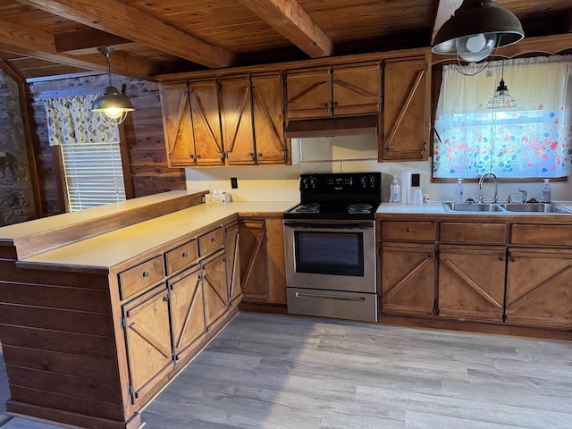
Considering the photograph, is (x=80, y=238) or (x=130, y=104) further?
(x=130, y=104)

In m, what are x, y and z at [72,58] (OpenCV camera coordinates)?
(-1.66, -1.21, 3.04)

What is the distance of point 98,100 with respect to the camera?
9.62ft

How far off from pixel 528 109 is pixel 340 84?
156 cm

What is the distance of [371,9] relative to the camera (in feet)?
8.43

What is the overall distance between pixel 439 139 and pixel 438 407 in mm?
2159

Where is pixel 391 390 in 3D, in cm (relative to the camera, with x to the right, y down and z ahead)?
(65, 109, 243)

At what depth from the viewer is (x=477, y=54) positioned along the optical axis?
71.2 inches

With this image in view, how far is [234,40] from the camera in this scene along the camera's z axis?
3.19 m

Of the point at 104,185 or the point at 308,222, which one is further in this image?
the point at 104,185

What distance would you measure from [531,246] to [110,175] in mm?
4144

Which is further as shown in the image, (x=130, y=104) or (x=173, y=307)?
(x=130, y=104)

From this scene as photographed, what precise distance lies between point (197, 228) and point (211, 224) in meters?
0.19

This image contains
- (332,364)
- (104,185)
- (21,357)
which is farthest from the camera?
(104,185)

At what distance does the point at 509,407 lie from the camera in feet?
7.31

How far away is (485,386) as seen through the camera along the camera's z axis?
243cm

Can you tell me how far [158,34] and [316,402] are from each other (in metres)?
2.57

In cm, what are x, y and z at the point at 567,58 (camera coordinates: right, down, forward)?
(223, -124, 310)

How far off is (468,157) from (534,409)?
6.59ft

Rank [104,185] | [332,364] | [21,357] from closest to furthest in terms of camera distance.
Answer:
[21,357] < [332,364] < [104,185]

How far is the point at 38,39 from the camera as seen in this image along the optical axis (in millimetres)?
2719

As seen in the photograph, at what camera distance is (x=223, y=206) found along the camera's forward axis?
375 centimetres

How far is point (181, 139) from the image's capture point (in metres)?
3.78
